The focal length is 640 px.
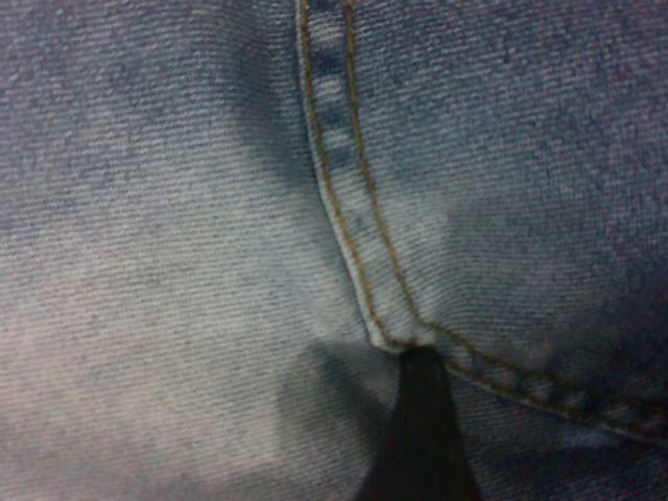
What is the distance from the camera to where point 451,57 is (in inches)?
4.49

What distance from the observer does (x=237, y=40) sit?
0.115m

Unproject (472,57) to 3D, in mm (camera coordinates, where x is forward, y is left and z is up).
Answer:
(114, -23, 36)

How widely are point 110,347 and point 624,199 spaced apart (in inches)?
3.78

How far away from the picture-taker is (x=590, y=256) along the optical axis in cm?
11.6

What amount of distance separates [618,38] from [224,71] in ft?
0.226

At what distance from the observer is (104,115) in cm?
11.5

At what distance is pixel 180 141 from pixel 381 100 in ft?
0.121

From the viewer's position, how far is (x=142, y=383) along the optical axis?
118 mm

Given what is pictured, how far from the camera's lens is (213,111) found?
11.4cm

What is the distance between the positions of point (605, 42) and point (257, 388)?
8.8 cm

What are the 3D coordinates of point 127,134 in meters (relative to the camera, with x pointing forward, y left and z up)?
(0.115, 0.038, 0.022)

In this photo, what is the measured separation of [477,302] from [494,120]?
1.30 inches

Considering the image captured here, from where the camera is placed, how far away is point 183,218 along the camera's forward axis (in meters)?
0.115

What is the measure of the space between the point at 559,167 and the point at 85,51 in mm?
87

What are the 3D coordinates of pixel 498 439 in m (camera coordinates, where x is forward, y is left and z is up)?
(0.120, -0.029, -0.034)

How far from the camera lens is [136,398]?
0.119m

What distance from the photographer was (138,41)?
11.4 cm
